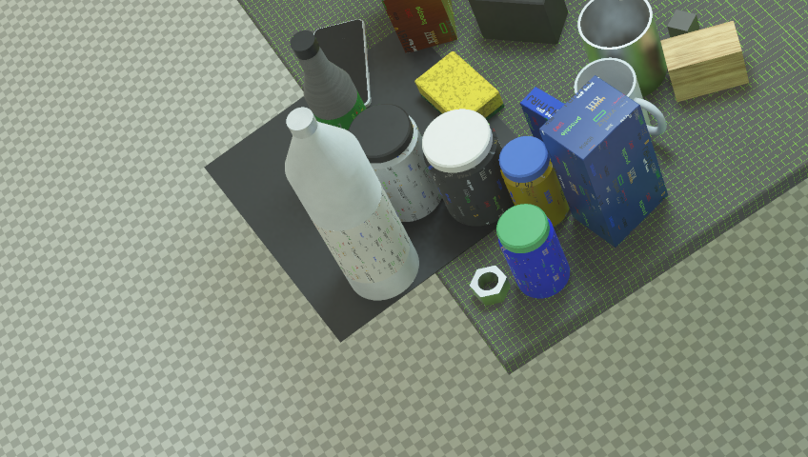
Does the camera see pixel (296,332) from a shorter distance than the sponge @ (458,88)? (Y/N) N.
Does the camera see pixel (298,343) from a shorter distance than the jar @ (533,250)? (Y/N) N.
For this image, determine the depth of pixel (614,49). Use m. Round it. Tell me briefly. Roughly 2.2 m from the viewpoint.
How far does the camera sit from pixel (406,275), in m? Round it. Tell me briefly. It's roughly 2.3 m from the lens.
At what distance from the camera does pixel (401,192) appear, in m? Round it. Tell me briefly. 2.3 m, roughly.
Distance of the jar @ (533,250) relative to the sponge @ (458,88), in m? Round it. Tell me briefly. roughly 0.3 m
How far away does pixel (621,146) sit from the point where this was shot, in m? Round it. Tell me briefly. Close to 2.1 m.
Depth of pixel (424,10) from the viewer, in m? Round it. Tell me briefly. 2.4 m.
